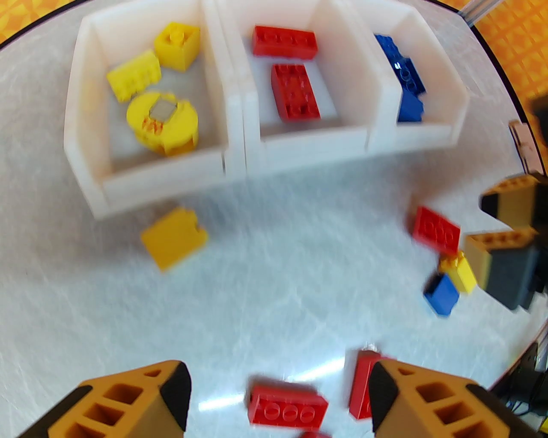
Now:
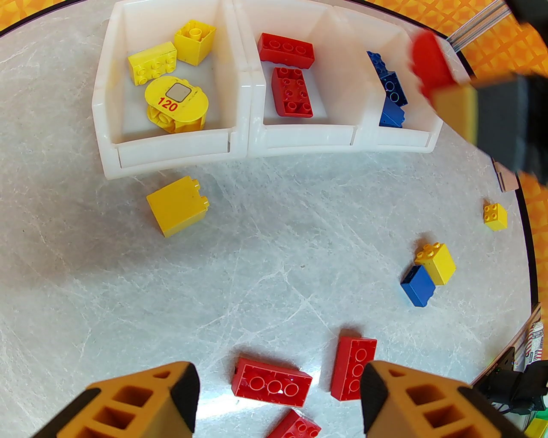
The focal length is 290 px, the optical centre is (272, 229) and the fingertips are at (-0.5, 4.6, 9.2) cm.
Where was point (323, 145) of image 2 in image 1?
[334, 152]
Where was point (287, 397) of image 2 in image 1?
[303, 423]
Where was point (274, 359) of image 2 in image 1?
[290, 386]
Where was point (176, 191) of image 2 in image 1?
[170, 227]
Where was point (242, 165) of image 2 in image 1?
[244, 183]
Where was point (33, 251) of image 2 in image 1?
[39, 291]
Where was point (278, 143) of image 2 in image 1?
[280, 156]
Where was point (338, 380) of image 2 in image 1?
[355, 399]
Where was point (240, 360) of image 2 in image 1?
[255, 389]
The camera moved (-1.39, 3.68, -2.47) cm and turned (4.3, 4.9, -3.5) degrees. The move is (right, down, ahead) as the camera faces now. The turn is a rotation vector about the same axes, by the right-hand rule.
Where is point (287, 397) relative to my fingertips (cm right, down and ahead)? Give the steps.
Same point in image 1: (303, 423)
Lens distortion: too large to triangulate
Estimated depth ≈ 21.8 cm
Right of the camera ≈ 1.3 cm
Down from the camera ≈ 14.5 cm
From the fingertips = (right, down, depth) − fingertips = (1.3, 14.5, 21.8) − (-0.5, 4.6, 9.2) = (1.8, 9.9, 12.6) cm
Between the fingers? no
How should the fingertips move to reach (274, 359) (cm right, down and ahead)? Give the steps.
Same point in image 1: (290, 386)
Lens distortion: too large to triangulate
Estimated depth ≈ 24.2 cm
Right of the camera ≈ 0.2 cm
Down from the camera ≈ 11.7 cm
From the fingertips = (right, down, depth) − fingertips = (0.2, 11.7, 24.2) − (-0.5, 4.6, 9.2) = (0.7, 7.1, 15.0) cm
Between the fingers? no
